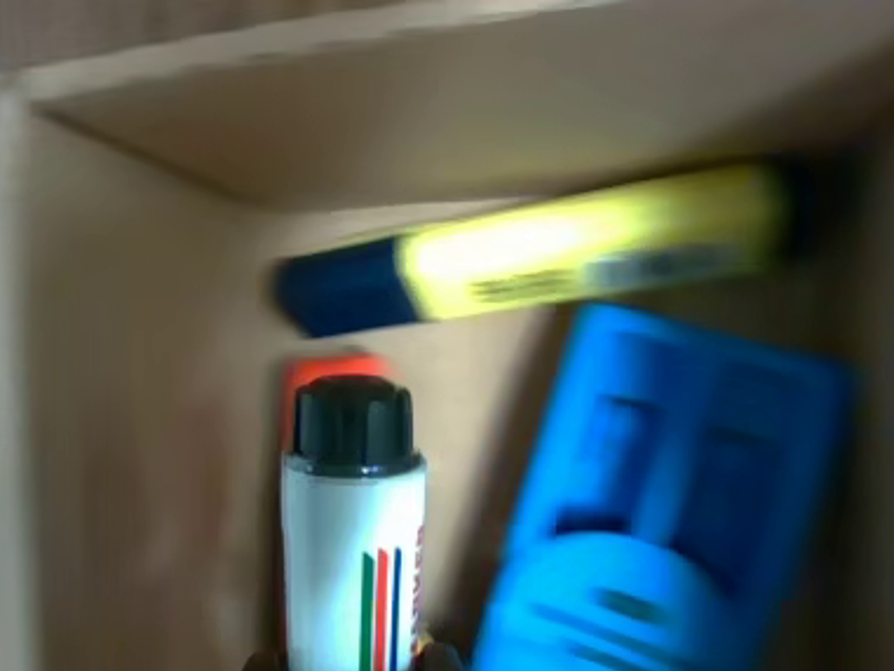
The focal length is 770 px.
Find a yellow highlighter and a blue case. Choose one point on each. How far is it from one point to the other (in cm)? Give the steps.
Yellow highlighter: pixel (676, 231), depth ≈ 15.5 cm
Blue case: pixel (698, 418), depth ≈ 16.0 cm
Offset in the image plane ≈ 3.9 cm
Depth offset = 16.0 − 15.5 = 0.5 cm
Straight-line distance = √(offset in the image plane² + depth offset²) = √(3.9² + 0.5²) = 3.9 cm
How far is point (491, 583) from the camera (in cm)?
19.5
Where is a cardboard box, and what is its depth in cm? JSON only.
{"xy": [146, 167], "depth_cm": 14.8}
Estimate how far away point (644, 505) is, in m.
0.163
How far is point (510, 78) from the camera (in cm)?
11.0
